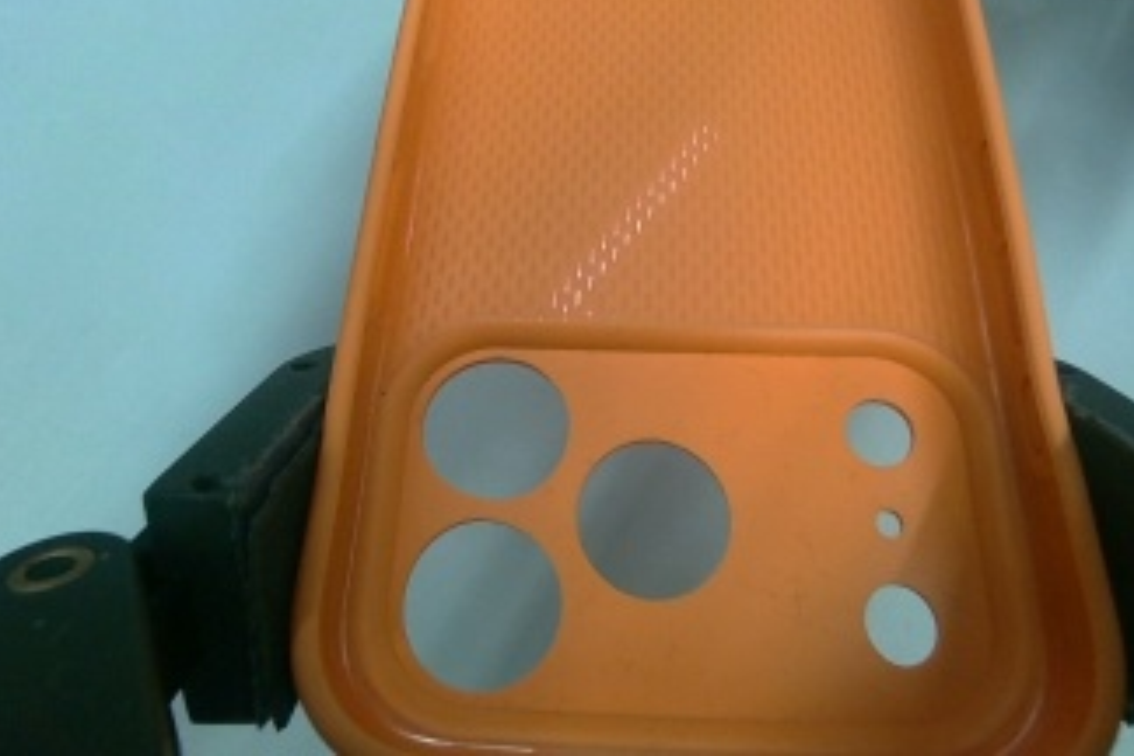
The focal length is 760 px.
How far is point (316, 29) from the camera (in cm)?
20.2
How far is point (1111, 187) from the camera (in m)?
0.182
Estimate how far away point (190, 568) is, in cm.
6.3
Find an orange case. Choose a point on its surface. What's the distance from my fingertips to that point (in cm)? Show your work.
Where the fingertips would meet: at (666, 386), depth ≈ 11.4 cm
Orange case: at (698, 215), depth ≈ 9.0 cm
Ahead = object depth − fingertip depth = 9.0 − 11.4 = -2.4 cm
Right of the fingertips ≈ 0.2 cm
Down from the fingertips ≈ -2.2 cm
Straight-line distance = √(ahead² + right² + down²) = √((-2.4)² + 0.2² + (-2.2)²) = 3.3 cm
